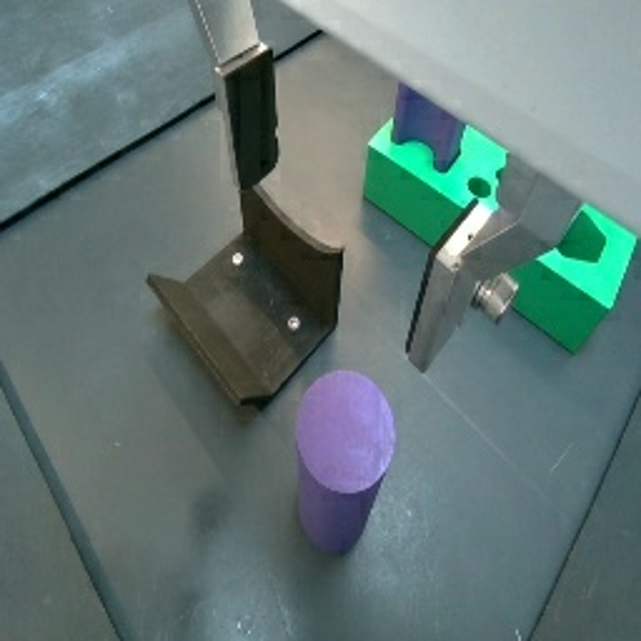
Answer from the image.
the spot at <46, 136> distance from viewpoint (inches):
16
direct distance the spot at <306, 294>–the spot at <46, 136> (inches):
12
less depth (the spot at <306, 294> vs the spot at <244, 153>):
spot at <244, 153>
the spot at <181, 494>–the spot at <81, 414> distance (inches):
4
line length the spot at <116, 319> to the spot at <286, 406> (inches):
6
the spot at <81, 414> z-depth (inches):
12
